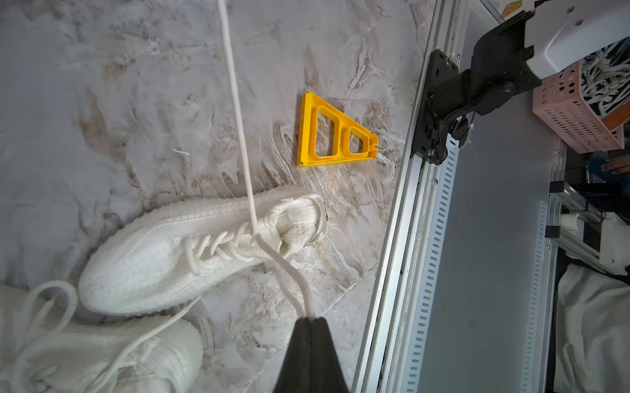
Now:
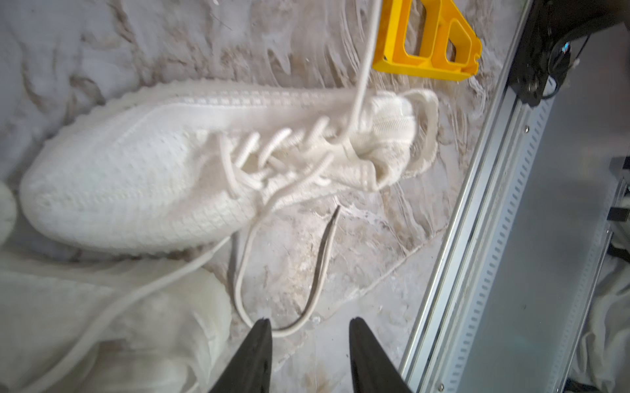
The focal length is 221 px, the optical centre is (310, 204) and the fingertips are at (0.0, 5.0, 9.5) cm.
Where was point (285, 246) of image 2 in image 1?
[243, 296]
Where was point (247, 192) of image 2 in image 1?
[204, 270]
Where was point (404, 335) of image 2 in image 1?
[352, 358]
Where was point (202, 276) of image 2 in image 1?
[182, 324]
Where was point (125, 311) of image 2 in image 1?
[133, 350]
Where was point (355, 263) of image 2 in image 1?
[300, 303]
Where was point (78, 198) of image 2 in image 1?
[108, 286]
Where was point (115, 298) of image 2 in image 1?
[127, 343]
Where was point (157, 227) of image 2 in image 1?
[152, 297]
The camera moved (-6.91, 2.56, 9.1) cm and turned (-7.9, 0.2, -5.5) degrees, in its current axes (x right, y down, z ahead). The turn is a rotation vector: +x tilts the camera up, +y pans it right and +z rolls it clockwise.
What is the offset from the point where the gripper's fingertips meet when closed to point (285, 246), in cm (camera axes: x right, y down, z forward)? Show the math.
In image 1: (243, 296)
Lens distortion: small
With the camera's turn undone = (243, 296) rotated by (7.9, -0.2, 5.5) degrees = (238, 256)
Parallax in x = 238 − 285 = -47 px
Pixels from centre = 238 − 310 = -72 px
Depth = (focal length × move right − pixels from centre × move ahead) ÷ parallax = (221 × (-6.91) − (-72) × 9.1) ÷ (-47) = (-1527.11 − (-655.2)) ÷ (-47) = -871.91 ÷ (-47) = 18.6 cm
Right of the camera ≈ -2.1 cm
Down from the camera ≈ 3.3 cm
Offset = (right, down, depth) − fingertips = (-2.1, 3.3, 18.6) − (0.0, 5.0, 9.5) = (-2.1, -1.7, 9.1) cm
Between the fingers? no
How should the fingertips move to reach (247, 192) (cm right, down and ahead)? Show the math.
In image 1: (204, 270)
Lens distortion: small
With the camera's turn undone = (204, 270) rotated by (7.9, -0.2, 5.5) degrees = (202, 228)
Parallax in x = 202 − 247 = -45 px
Pixels from centre = 202 − 310 = -108 px
Depth = (focal length × move right − pixels from centre × move ahead) ÷ parallax = (221 × (-6.91) − (-108) × 9.1) ÷ (-45) = (-1527.11 − (-982.8)) ÷ (-45) = -544.31 ÷ (-45) = 12.1 cm
Right of the camera = (x − centre x) × depth ÷ focal length = (247 − 310) × 12.1 ÷ 221 = -3.4 cm
Down from the camera = (y − centre y) × depth ÷ focal length = (192 − 204) × 12.1 ÷ 221 = -0.7 cm
Offset = (right, down, depth) − fingertips = (-3.4, -0.7, 12.1) − (0.0, 5.0, 9.5) = (-3.4, -5.7, 2.6) cm
Between the fingers? no
